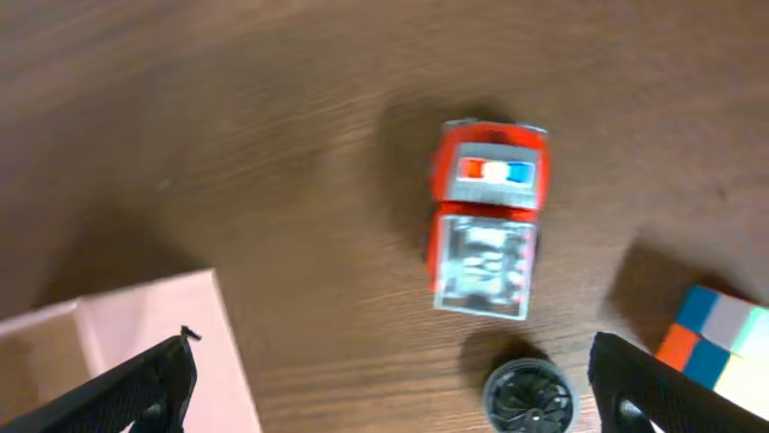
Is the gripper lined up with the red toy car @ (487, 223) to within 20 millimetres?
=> No.
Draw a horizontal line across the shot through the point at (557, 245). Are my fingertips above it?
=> No.
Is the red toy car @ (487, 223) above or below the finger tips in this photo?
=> Above.
